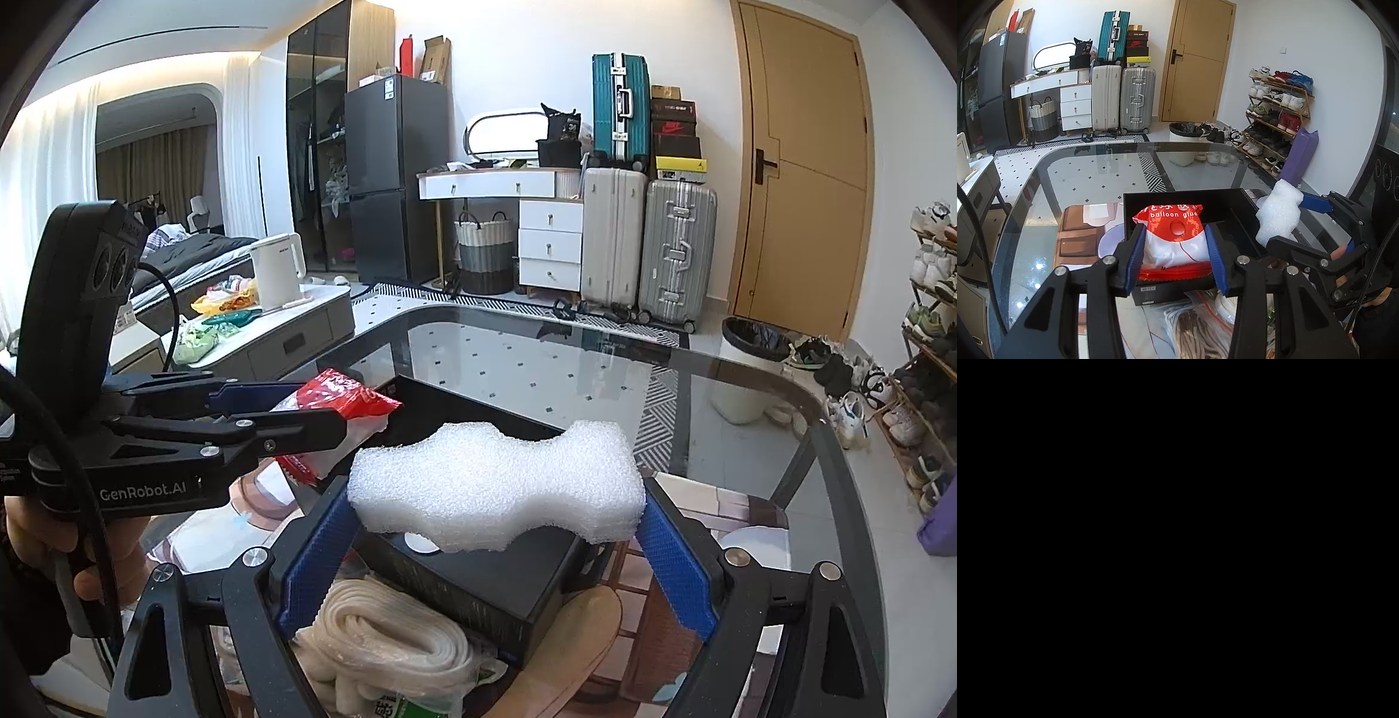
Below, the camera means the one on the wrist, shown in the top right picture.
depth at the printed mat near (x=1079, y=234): 21.3 cm
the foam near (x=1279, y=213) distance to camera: 12.0 cm
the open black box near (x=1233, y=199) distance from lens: 24.9 cm
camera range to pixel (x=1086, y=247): 20.0 cm
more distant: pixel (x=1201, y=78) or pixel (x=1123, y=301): pixel (x=1201, y=78)
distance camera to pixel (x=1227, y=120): 230.0 cm
